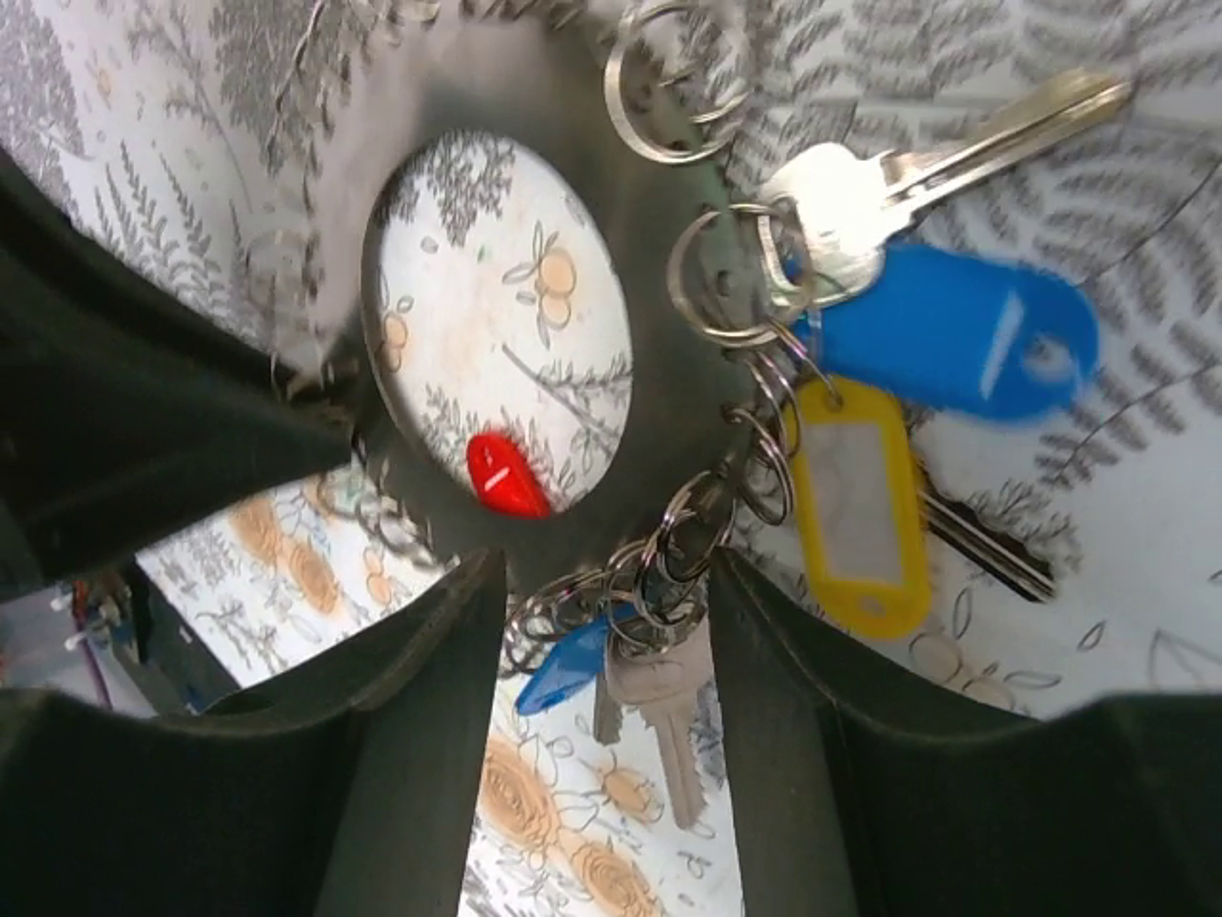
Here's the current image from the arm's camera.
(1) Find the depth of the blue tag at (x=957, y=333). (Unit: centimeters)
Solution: 11 cm
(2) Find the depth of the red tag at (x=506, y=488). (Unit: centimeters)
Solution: 19 cm
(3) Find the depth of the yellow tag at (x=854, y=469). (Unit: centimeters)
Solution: 13 cm
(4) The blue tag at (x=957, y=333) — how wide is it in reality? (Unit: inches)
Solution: 1 in
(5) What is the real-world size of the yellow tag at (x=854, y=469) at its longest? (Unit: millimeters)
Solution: 48 mm
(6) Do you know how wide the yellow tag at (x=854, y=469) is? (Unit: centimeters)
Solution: 2 cm
